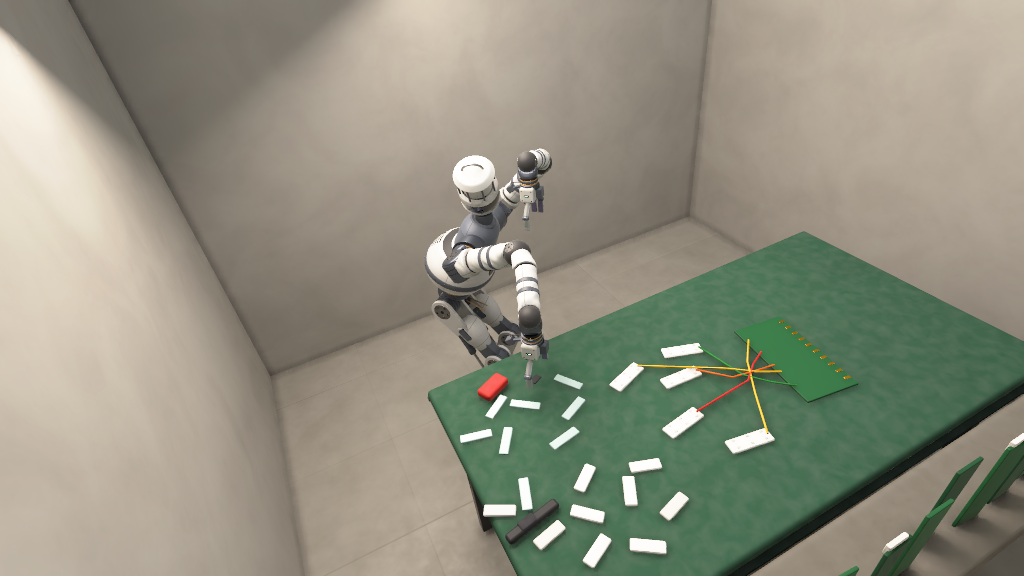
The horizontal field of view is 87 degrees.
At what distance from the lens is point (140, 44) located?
2050 millimetres

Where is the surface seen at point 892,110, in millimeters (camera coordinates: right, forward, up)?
(1697, 2407, 792)

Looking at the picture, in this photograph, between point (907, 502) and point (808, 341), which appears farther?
point (808, 341)

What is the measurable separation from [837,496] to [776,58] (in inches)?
92.89

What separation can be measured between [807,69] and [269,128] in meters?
2.605

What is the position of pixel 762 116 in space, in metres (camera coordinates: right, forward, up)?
(1.415, 3.048, 0.969)

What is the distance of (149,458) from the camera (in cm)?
117.3

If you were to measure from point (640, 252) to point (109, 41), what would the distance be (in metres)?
2.943

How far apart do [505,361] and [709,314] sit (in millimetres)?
745

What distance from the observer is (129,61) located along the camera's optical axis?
6.763 feet

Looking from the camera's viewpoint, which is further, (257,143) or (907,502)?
(257,143)

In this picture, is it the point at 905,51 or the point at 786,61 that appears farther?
the point at 786,61

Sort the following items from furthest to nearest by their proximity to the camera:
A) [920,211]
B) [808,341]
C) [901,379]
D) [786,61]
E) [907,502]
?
[786,61]
[920,211]
[808,341]
[901,379]
[907,502]

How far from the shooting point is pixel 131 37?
6.654ft

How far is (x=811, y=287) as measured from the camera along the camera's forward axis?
197.5 centimetres

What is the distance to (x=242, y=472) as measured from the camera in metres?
1.814

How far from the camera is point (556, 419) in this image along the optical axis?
161.9 centimetres

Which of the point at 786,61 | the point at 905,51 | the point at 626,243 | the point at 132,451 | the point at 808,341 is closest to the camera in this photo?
the point at 132,451

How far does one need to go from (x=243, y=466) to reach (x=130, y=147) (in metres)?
1.229

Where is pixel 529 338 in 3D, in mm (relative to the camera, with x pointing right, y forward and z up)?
(52, 1595, -149)

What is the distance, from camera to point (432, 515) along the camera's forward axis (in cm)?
226.1

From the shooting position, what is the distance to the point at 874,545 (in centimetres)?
123.8

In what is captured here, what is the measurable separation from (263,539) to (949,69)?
3096 millimetres
